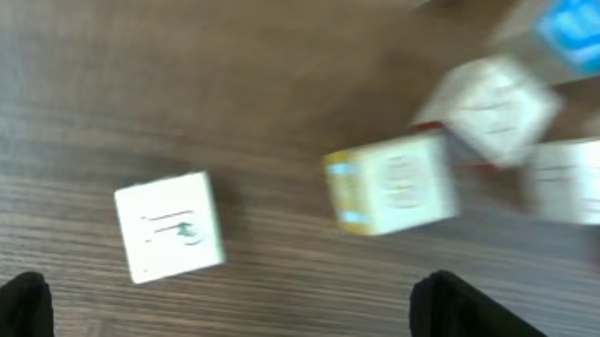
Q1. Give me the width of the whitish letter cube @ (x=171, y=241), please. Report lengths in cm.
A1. About 3 cm across.

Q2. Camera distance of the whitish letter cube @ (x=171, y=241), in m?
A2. Around 0.17 m.

